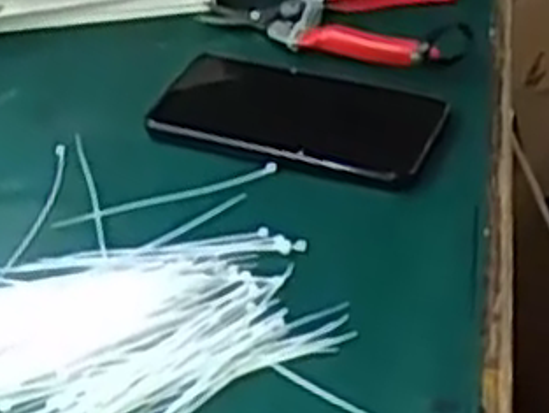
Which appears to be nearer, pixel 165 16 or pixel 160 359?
pixel 160 359

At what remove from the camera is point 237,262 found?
1.827 feet

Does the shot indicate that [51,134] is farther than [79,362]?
Yes

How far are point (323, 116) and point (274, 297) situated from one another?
12.2cm

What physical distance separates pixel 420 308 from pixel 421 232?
0.06m

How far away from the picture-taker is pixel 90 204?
0.59 meters

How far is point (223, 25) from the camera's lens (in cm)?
71.8

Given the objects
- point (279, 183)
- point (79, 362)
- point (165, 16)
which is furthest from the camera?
point (165, 16)

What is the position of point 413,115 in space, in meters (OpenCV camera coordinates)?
(0.075, -0.050, 0.629)

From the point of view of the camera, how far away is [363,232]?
57.5 cm

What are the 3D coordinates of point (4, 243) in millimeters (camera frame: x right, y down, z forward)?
(-131, 18, 579)

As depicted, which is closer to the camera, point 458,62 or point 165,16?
point 458,62

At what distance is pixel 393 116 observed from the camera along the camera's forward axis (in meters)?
0.63

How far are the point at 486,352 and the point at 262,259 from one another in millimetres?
118

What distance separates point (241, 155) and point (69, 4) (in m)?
0.18

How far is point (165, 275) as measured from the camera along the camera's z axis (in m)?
0.55

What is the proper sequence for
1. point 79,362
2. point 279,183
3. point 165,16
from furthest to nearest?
point 165,16 > point 279,183 > point 79,362

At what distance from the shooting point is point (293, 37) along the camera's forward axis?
69.7 cm

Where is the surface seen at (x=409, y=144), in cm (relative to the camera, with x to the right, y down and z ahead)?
(7.1, -3.2, 61.0)

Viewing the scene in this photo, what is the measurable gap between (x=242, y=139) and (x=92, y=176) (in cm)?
8.0

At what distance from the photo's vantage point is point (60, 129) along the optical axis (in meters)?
0.65

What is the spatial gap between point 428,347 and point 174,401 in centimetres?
11.2

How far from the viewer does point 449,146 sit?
62.1cm
